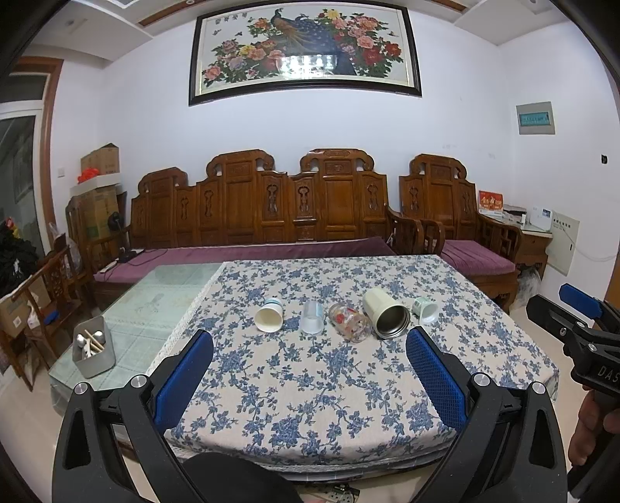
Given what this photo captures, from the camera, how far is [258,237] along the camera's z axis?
163.3 centimetres

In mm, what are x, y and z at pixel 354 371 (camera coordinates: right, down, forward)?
(90, 219, 442)

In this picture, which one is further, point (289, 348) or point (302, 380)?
point (289, 348)

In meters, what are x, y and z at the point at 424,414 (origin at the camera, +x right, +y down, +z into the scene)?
(0.201, 0.265, 0.318)

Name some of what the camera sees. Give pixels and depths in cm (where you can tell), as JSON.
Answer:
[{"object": "carved wooden sofa", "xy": [263, 208], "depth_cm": 161.5}, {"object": "floral tablecloth", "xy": [310, 386], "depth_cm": 41.0}, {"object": "small white cup", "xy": [426, 309], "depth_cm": 55.5}, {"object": "cream steel-lined tumbler", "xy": [386, 313]}, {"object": "clear plastic cup", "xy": [312, 317]}, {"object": "glass tabletop", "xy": [155, 294]}]

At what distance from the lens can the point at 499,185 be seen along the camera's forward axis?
1507 millimetres

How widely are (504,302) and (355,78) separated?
187.7cm

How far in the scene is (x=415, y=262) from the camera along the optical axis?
3.098 ft

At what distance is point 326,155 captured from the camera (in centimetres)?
153.8

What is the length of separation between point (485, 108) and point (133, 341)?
2692 millimetres

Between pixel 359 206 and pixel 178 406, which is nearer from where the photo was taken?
pixel 178 406

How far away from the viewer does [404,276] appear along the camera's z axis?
0.826 meters

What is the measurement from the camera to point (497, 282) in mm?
1104

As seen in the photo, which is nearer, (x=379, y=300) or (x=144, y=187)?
(x=379, y=300)

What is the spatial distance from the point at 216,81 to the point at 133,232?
1422 millimetres

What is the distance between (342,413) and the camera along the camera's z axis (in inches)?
13.75

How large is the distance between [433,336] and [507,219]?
1610 millimetres

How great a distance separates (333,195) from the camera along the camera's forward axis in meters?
1.595
